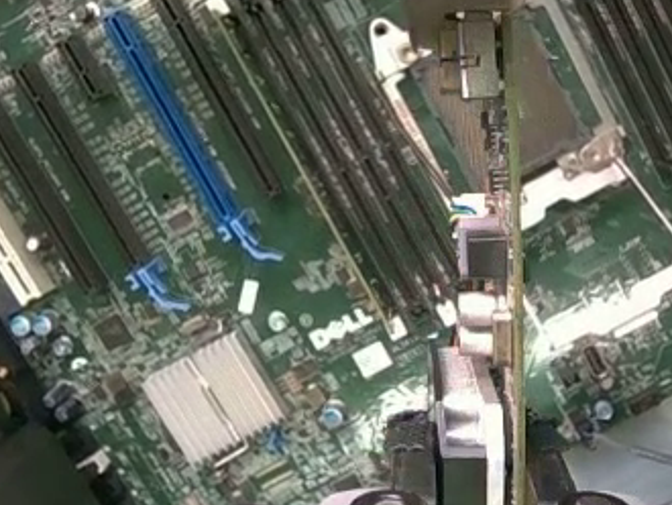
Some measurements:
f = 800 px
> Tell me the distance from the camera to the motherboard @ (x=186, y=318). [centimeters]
33.6 centimeters
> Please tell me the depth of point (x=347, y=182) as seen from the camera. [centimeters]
31.8 centimeters
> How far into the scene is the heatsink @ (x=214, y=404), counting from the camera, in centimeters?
33.2 centimeters
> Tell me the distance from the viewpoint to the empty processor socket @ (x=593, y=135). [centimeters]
30.8 centimeters
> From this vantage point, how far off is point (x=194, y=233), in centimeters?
32.9 centimeters
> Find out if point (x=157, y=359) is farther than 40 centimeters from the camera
no
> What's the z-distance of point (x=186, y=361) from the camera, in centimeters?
33.1 centimeters
